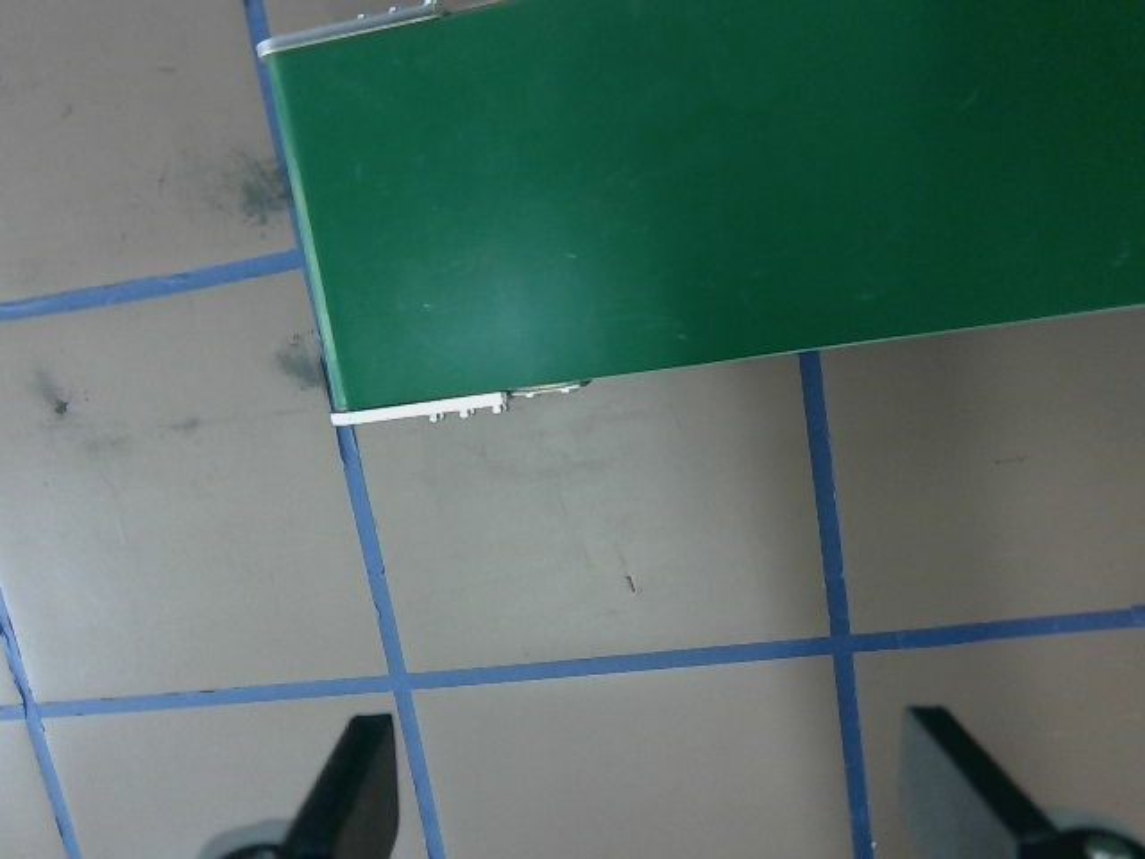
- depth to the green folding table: 33 cm
